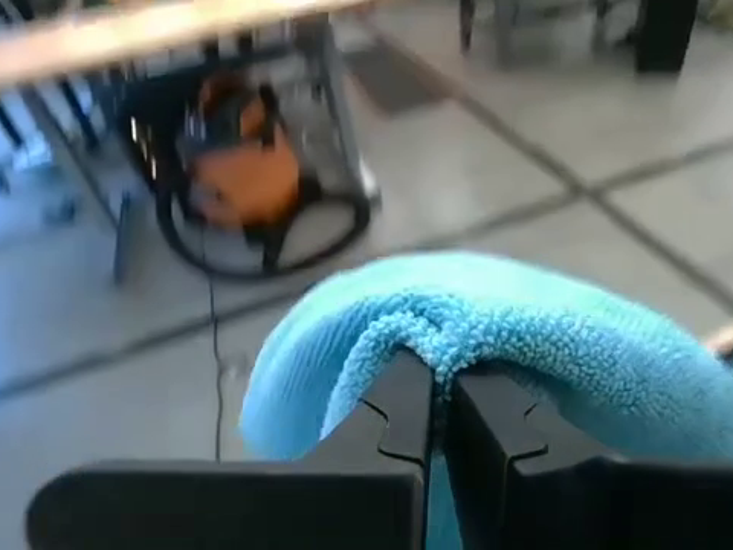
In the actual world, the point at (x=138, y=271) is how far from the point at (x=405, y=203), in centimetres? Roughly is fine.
They're about 124 centimetres apart.
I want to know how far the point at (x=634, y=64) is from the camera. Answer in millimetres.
It's roughly 3004 millimetres from the lens.
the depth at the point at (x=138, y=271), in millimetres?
The point at (x=138, y=271) sits about 2259 millimetres away.
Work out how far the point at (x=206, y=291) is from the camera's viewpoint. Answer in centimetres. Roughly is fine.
Estimated at 208 centimetres.
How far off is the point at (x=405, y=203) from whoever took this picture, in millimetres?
The point at (x=405, y=203) sits about 2299 millimetres away.
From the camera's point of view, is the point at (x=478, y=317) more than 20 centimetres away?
No.
